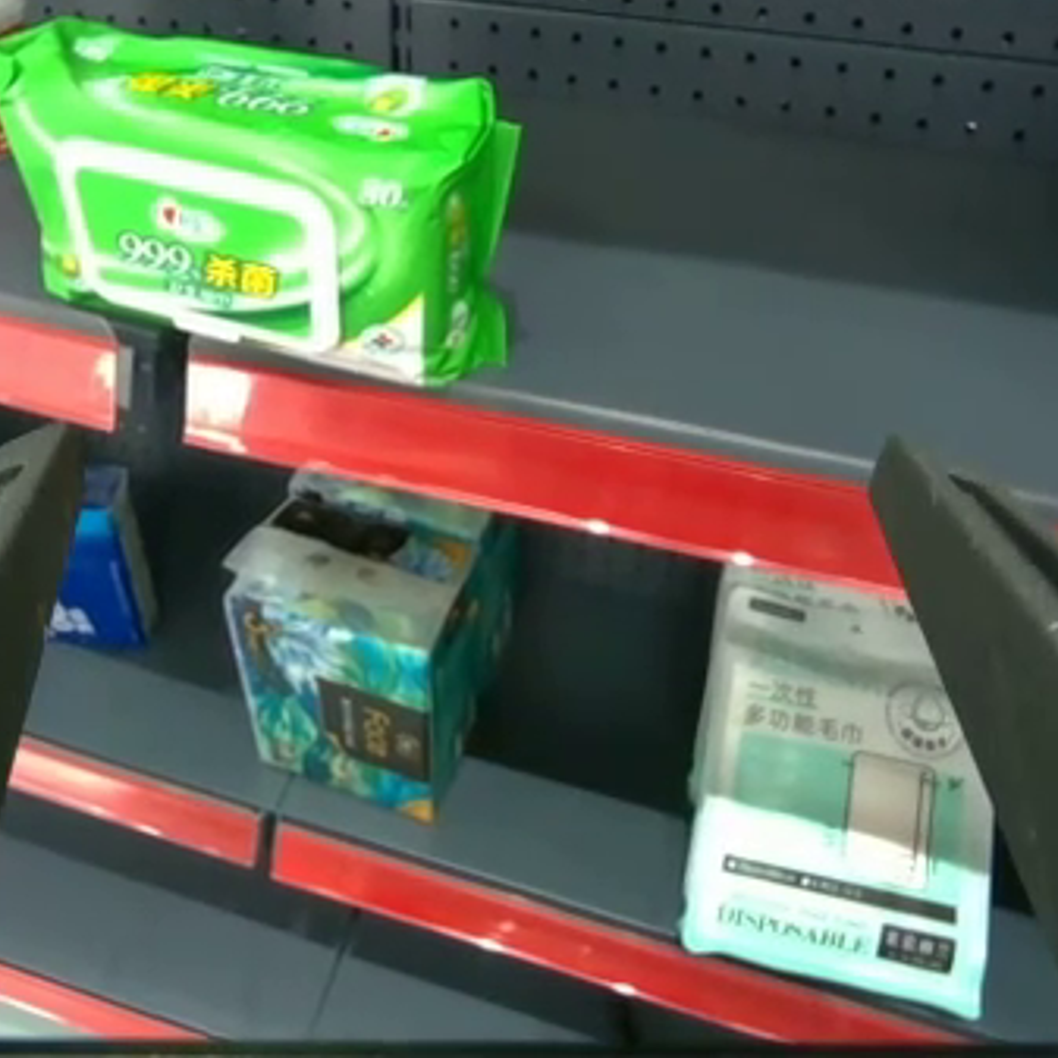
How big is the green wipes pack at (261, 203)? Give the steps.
True size ≈ 18.2 cm
Edge pixels: (21, 167), (493, 238)
Apparent size = √((493 − 21)² + (238 − 167)²) = 477 px
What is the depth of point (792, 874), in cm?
63.1
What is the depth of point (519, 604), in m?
0.819
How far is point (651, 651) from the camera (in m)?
0.799
